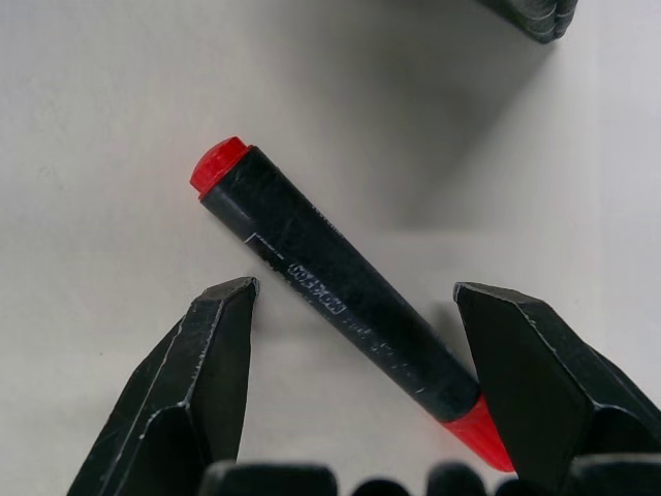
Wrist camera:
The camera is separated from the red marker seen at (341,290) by 98 mm.
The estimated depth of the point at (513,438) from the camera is 79 mm.
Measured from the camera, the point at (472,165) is 123 mm away.
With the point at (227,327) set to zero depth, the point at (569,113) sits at 58 mm.
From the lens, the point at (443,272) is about 119 mm away.
